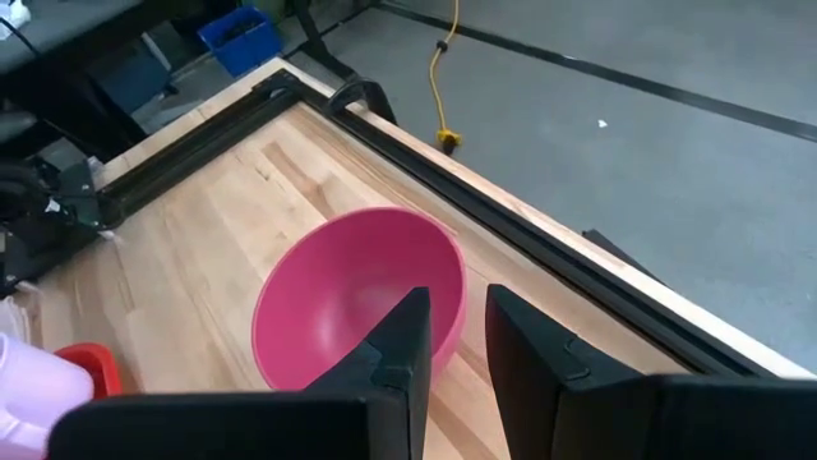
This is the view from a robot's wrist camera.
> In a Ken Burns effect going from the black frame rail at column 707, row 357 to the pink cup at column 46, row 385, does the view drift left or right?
left
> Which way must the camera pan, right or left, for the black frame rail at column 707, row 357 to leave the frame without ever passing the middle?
left
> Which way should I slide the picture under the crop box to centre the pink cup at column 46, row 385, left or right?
right
